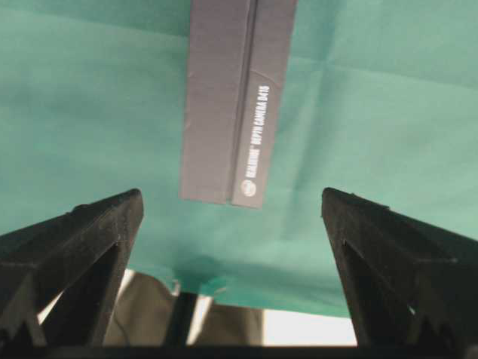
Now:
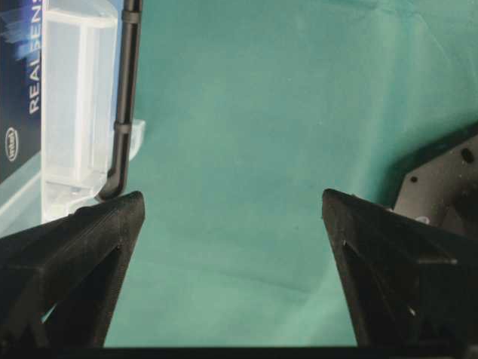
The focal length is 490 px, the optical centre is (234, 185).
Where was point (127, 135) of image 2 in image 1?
out of view
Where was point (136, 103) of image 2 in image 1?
out of view
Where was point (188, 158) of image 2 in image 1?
out of view
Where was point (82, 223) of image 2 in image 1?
on the gripper
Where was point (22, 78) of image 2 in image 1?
out of view
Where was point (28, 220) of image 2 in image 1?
out of view
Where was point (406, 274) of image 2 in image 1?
on the gripper
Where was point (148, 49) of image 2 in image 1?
out of view
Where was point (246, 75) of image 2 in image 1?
out of view
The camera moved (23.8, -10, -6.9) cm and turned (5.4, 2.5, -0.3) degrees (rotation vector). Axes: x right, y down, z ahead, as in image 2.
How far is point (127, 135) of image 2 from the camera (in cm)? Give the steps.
In image 1: out of view, so can't triangulate
Depth ≈ 27.7 cm
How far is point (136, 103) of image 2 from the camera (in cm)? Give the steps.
In image 1: out of view, so can't triangulate
Depth ≈ 37.3 cm
